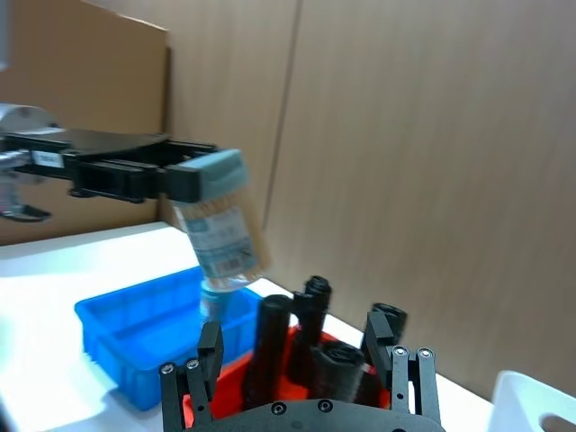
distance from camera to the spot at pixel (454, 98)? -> 524 millimeters, roughly.
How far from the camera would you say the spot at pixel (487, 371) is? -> Around 547 millimeters.
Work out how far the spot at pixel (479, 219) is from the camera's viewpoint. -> 526 millimeters, roughly.
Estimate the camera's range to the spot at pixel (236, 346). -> 527 millimeters.
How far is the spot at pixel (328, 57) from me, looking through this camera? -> 644 millimeters, roughly.
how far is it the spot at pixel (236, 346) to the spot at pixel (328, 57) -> Just about 520 millimeters.
